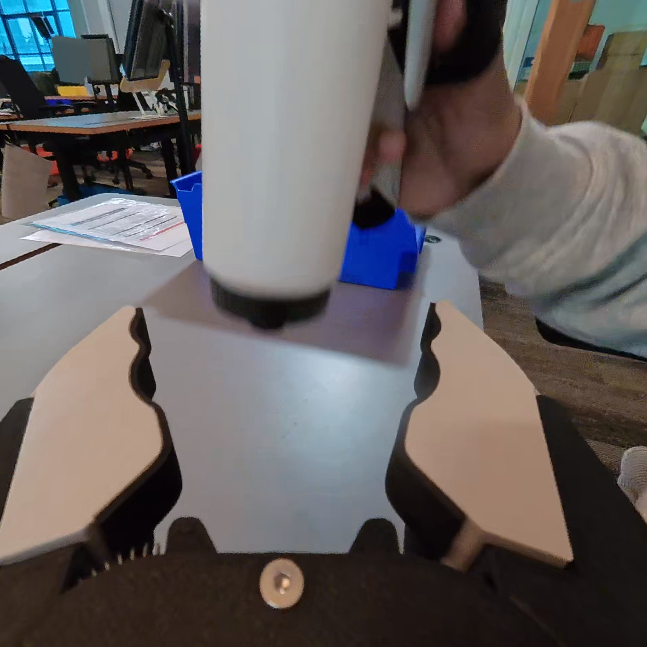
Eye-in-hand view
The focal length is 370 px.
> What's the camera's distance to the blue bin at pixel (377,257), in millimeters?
414
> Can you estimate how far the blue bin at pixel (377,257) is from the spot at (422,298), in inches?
2.7
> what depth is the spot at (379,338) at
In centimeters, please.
35.4
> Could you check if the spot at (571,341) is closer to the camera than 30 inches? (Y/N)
Y
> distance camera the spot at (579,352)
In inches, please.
63.6
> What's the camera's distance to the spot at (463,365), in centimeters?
9.8
